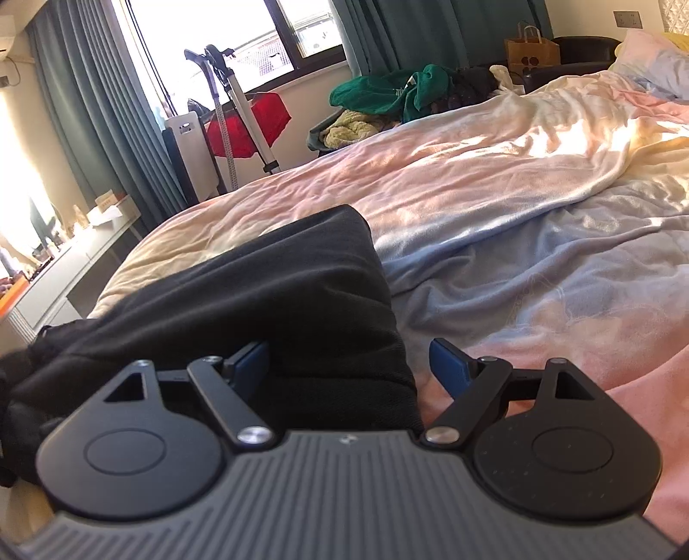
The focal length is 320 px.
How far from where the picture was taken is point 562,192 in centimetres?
29.8

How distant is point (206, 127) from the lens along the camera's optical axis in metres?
1.278

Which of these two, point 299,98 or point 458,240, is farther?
point 299,98

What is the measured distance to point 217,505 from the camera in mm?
37

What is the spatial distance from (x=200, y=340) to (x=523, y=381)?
13.3 centimetres

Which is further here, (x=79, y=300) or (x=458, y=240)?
(x=79, y=300)

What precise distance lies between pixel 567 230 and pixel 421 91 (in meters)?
1.138

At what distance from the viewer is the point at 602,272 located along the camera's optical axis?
0.605ft

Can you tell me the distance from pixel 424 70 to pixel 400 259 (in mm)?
1229

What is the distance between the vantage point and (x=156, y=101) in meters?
1.430

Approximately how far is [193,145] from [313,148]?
0.592 meters

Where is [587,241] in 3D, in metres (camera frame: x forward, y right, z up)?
(0.210, 0.194, 0.021)

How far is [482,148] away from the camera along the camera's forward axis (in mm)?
448

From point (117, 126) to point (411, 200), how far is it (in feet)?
6.359

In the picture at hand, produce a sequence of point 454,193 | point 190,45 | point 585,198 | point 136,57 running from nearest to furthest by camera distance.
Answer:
point 585,198 → point 454,193 → point 136,57 → point 190,45

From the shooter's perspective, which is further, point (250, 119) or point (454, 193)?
point (250, 119)

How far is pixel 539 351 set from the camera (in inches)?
6.65

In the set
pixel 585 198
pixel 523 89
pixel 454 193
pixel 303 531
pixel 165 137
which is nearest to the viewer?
pixel 303 531

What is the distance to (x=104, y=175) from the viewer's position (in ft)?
5.016

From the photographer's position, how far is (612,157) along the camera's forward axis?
1.028 feet

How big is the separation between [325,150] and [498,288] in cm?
135.8

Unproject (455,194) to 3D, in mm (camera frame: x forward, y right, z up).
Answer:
(363, 126, 87)

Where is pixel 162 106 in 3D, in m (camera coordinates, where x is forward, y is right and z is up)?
(1.484, -1.113, 0.952)
